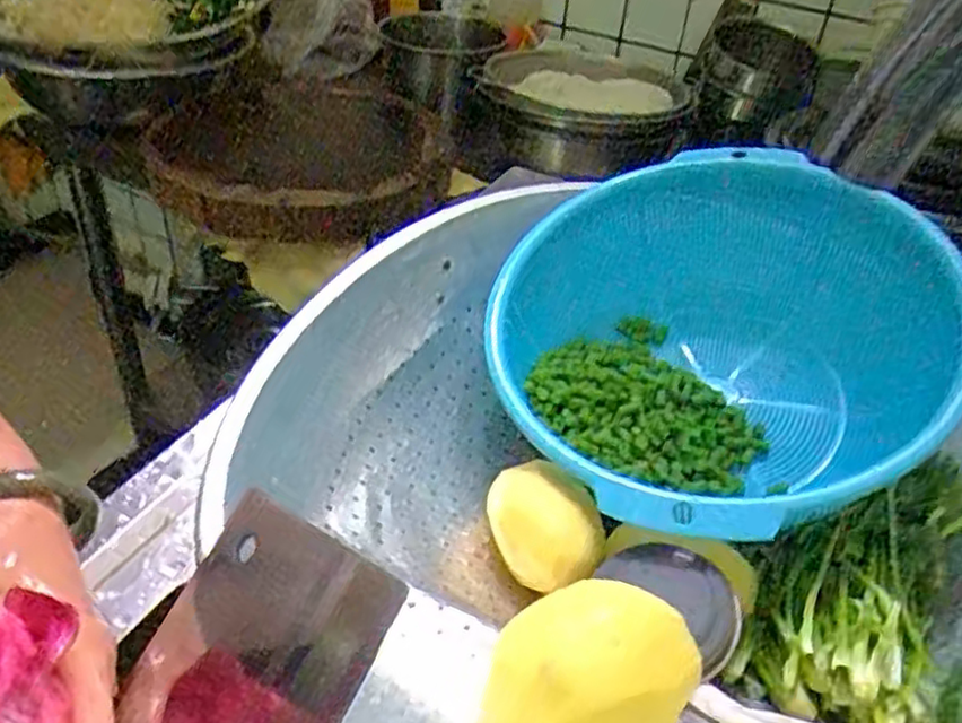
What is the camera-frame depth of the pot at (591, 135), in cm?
107.3
